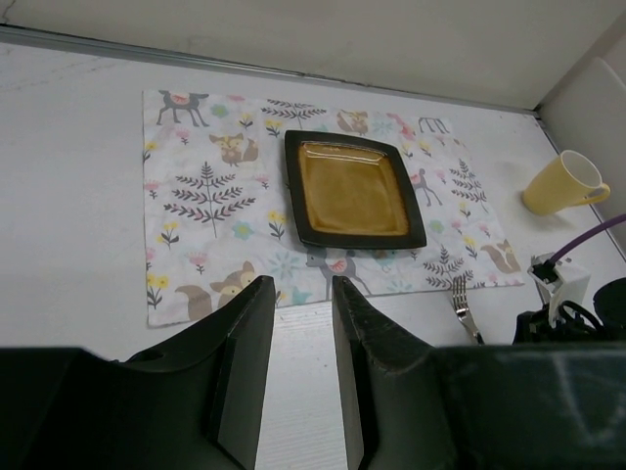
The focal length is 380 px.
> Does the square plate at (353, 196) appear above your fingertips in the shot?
yes
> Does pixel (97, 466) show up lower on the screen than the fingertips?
yes
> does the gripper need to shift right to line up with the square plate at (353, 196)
yes
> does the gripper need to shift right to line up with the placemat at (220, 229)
no
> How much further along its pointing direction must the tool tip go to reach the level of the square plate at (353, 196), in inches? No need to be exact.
13 inches
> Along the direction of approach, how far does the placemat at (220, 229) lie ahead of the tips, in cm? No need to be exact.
23 centimetres
